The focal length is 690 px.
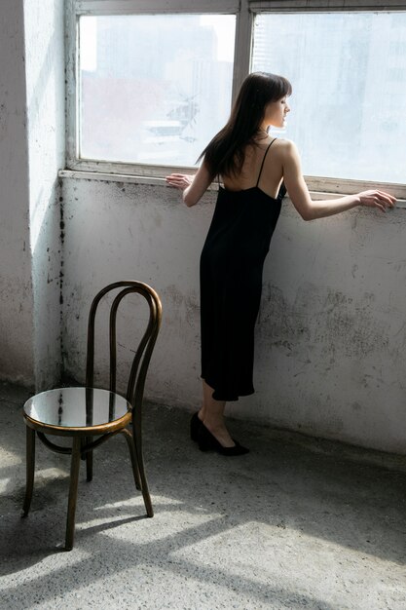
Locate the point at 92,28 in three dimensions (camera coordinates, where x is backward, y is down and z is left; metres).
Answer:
(-3.43, -1.37, 0.55)

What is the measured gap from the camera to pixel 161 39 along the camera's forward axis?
10.7ft

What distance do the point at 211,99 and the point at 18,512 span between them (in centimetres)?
199

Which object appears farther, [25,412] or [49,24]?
[49,24]

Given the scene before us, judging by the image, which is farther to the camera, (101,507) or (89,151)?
(89,151)

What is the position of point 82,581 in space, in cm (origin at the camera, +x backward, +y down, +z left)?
(-227, 91, 40)

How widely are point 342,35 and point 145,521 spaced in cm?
213

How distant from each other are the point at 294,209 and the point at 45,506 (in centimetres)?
165

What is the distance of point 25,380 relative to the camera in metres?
3.73

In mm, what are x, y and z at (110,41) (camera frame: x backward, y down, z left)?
(-3400, -1298, 456)

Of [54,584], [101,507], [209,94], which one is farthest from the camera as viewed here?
[209,94]

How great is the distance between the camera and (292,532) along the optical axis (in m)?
2.60

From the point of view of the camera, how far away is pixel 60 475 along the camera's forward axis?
2936mm

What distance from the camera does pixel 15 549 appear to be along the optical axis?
2424 millimetres

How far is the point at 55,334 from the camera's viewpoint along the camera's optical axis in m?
3.79

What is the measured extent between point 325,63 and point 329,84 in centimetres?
9

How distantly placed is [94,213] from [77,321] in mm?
607

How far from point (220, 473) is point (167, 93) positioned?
1788 millimetres

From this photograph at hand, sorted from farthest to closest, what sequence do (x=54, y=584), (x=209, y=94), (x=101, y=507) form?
(x=209, y=94) → (x=101, y=507) → (x=54, y=584)

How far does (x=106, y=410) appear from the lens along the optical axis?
250 centimetres

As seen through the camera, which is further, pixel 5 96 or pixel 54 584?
pixel 5 96

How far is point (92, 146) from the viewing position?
359cm

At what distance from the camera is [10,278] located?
362cm
